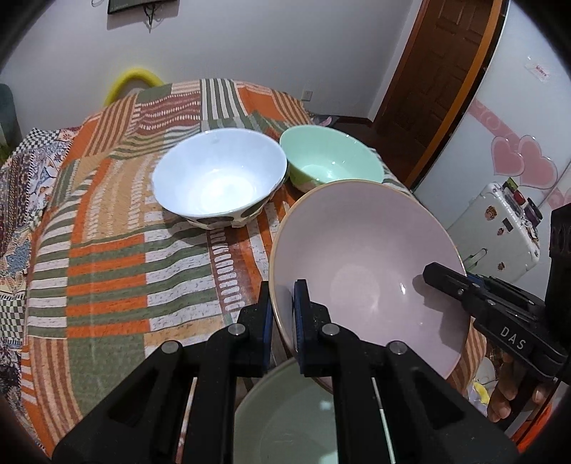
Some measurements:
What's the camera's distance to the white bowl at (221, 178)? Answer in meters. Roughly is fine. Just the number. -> 0.26
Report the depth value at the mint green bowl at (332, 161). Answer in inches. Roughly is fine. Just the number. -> 13
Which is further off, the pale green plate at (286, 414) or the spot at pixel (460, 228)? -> spot at pixel (460, 228)
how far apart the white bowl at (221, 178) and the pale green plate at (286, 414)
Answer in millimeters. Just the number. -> 261
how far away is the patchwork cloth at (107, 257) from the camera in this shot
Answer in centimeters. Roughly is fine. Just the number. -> 18
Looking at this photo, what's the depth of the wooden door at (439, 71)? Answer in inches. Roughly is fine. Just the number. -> 44
